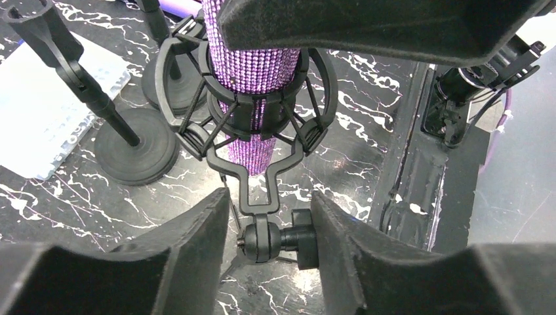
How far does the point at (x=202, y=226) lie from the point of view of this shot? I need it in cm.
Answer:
Estimated at 9 cm.
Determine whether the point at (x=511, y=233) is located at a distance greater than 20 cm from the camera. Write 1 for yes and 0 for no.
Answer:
1
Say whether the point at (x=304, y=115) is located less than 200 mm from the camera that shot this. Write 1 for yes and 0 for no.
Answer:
0
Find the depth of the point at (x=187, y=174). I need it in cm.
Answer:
Looks like 41 cm.
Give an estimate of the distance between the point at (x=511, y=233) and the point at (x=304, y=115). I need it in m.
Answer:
Around 0.37 m, point to point.
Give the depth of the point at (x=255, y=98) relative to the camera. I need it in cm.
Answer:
Somewhere near 13 cm.
